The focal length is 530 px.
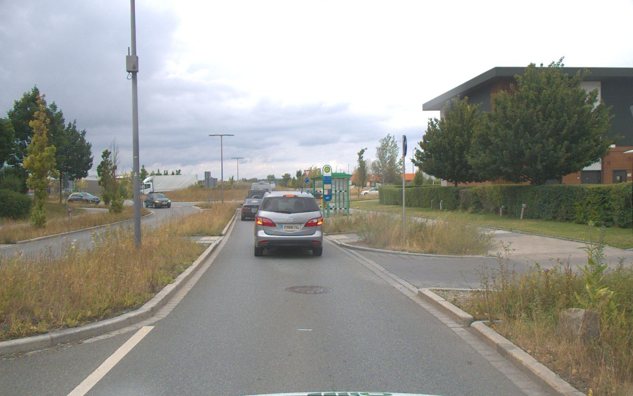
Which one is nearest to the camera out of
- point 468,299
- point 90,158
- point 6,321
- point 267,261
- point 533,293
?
point 6,321

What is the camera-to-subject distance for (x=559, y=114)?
21533 millimetres

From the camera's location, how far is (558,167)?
22.4 metres

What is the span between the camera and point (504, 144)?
22174 millimetres

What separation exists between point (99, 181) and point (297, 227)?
5000 cm

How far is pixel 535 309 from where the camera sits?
6456 millimetres

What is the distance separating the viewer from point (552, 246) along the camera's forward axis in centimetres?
1330

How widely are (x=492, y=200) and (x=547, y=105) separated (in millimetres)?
6545

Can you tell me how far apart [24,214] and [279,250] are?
29.7 meters

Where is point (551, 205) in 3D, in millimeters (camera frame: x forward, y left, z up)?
(21424, -9262, -417)

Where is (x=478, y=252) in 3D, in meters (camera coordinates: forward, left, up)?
(13.06, -3.85, -1.35)

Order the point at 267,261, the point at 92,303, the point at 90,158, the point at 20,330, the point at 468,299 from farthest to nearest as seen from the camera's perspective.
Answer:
the point at 90,158 > the point at 267,261 > the point at 468,299 > the point at 92,303 > the point at 20,330

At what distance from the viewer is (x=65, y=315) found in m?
5.94

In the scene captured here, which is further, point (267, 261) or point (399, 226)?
point (399, 226)

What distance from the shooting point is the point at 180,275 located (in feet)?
31.1

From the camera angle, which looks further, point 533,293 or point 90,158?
point 90,158

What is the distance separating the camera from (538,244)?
13795 mm

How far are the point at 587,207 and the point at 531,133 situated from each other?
4053 millimetres

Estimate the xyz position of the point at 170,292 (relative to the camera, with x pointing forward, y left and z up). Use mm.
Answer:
(7744, 2199, -1356)

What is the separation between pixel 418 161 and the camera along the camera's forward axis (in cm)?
3469

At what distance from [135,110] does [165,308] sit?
628cm

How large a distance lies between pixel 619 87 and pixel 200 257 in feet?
126

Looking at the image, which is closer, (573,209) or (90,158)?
(573,209)
